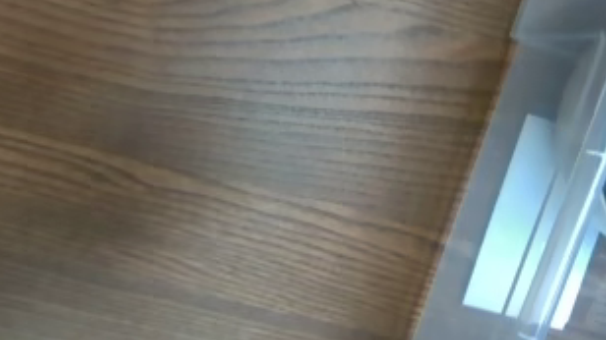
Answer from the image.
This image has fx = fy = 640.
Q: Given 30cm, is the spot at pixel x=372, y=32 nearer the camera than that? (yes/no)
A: no
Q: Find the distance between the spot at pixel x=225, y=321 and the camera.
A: 39.1cm
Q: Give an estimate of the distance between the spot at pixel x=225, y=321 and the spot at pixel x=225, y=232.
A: 5.6cm
